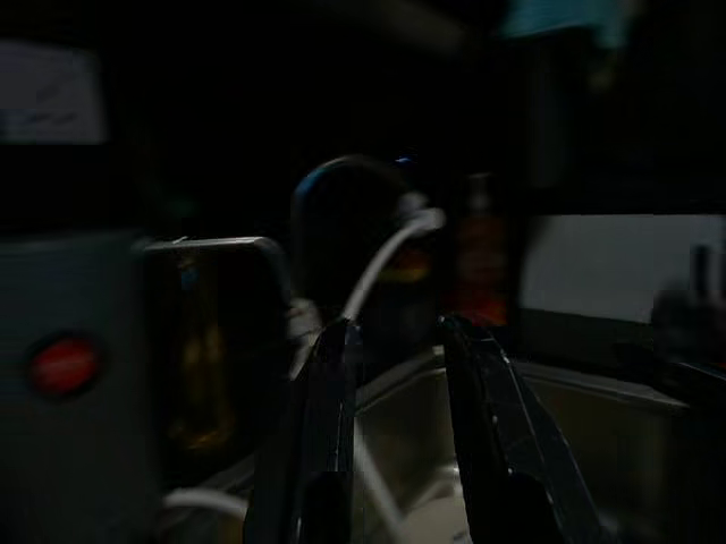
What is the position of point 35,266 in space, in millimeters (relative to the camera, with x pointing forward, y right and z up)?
(288, -209, -1)

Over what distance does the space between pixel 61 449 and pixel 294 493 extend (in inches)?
13.01

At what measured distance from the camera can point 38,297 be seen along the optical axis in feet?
0.951

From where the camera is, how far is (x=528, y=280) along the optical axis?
3.007ft

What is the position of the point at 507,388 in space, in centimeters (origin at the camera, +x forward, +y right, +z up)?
(7.8, 2.5, -2.1)

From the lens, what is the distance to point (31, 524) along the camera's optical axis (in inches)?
12.46

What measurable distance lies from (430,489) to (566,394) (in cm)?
24.7

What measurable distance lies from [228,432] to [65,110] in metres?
0.357

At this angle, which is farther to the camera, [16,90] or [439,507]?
[439,507]

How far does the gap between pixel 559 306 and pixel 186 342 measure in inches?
27.56

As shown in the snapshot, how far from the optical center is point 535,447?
68mm

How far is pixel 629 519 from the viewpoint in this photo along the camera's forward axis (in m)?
0.592

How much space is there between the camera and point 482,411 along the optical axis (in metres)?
0.075

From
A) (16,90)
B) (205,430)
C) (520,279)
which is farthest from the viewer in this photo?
(520,279)

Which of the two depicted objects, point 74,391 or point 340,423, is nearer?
point 340,423

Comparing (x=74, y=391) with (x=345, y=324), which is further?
(x=74, y=391)

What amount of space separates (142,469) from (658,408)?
0.589 metres

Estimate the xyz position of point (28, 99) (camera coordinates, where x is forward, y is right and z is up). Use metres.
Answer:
(0.391, -0.288, 0.143)

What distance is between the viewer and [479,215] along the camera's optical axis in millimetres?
789

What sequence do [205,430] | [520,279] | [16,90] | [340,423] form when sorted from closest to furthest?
[340,423]
[16,90]
[205,430]
[520,279]

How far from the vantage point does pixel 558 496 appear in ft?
0.200

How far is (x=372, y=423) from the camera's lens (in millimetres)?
599

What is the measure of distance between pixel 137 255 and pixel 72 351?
80mm
